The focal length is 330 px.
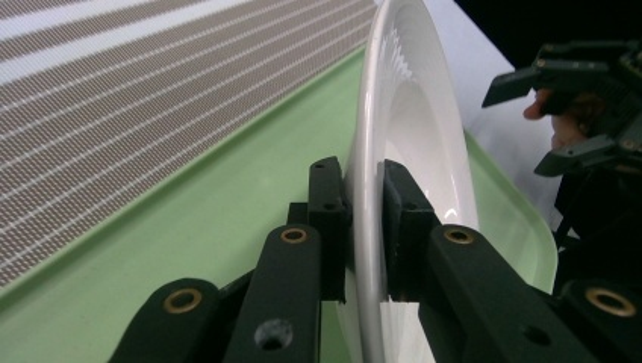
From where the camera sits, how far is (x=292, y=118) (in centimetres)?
23.5

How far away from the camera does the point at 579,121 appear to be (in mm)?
276

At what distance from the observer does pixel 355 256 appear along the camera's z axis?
77 millimetres

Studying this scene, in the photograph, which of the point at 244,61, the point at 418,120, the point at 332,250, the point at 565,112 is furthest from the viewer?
the point at 565,112

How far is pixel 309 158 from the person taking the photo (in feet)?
0.76

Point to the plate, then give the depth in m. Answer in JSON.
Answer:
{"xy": [412, 114], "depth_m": 0.197}

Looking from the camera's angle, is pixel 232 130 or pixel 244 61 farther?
pixel 244 61

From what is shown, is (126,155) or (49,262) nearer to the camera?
(49,262)

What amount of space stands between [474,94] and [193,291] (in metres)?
0.39

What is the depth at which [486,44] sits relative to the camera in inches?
17.01

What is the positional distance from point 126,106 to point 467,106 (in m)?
0.32

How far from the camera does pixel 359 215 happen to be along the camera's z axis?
0.08m

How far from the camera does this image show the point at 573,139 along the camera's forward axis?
27.4 cm

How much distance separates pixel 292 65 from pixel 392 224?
0.21 meters

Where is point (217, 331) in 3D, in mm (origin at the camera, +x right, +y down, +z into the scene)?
(-18, 27, 58)

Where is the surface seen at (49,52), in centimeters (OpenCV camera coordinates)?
(-14.8, -7.1, 17.8)

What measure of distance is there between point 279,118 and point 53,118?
0.12 metres

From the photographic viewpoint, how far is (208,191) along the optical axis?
187 millimetres

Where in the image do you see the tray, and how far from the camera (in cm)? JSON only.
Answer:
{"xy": [188, 250], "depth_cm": 17.1}

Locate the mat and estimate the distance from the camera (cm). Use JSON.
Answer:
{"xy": [153, 99], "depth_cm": 19.6}
